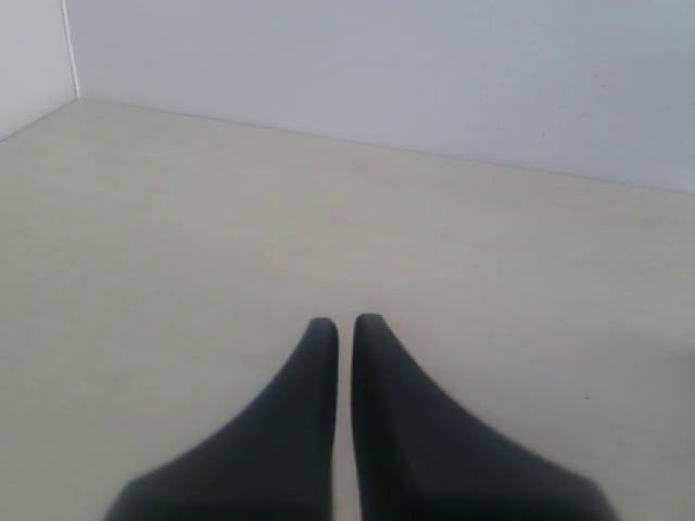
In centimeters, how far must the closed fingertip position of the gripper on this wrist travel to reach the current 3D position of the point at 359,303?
29.6

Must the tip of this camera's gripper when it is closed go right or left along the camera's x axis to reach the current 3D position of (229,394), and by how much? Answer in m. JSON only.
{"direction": "left", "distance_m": 0.073}

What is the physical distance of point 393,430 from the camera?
7.1 cm

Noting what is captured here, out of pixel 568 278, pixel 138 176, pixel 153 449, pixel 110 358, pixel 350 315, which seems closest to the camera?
pixel 153 449

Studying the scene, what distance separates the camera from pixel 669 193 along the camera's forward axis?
641 mm

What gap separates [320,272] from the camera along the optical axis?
44.3 centimetres

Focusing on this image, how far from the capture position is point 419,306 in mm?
418

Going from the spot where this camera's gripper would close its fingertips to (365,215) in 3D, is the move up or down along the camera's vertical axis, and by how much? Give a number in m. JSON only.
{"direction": "up", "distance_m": 0.053}

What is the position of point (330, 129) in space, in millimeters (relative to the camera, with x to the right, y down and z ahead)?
(-19, -135, 677)

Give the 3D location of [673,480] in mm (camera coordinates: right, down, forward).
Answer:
(188, 140, 309)

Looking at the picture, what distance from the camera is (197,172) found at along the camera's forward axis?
574mm

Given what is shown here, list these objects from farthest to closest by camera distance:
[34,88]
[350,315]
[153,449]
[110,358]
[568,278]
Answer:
[34,88] → [568,278] → [350,315] → [110,358] → [153,449]

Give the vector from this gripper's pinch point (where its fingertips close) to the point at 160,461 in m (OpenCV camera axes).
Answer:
(-0.101, 0.089, 0.169)

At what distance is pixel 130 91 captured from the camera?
70.2cm

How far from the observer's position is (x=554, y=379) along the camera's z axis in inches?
14.44

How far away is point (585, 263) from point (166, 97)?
536 mm

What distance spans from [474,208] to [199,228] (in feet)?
0.918

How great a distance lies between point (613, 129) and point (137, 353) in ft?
1.801

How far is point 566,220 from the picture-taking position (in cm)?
55.9

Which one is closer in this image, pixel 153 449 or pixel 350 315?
pixel 153 449

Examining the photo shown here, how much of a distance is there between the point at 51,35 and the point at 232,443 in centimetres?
73.5

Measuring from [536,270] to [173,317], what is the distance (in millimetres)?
309

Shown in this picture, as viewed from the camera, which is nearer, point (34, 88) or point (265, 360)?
point (265, 360)

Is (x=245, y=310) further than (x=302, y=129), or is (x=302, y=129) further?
(x=302, y=129)

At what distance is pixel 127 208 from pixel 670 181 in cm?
60.1

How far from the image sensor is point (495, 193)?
1.959 feet

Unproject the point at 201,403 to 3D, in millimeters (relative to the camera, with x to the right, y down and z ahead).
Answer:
(-86, 100, 322)
